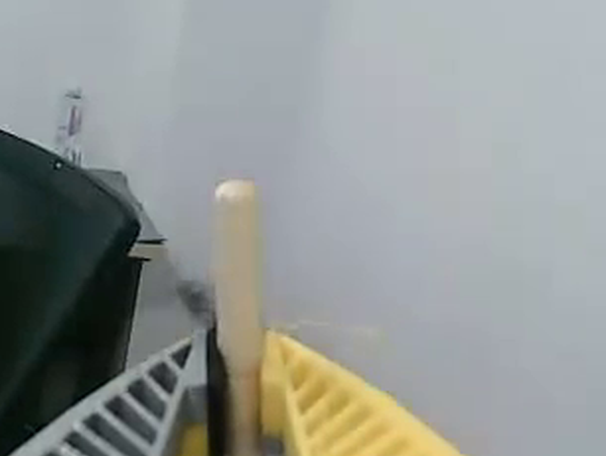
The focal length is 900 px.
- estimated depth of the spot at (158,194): 6 feet
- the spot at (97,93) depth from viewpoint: 6 feet
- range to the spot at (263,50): 5 feet
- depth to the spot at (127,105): 6 feet
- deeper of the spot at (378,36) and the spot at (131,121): the spot at (131,121)
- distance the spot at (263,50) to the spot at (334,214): 1 foot
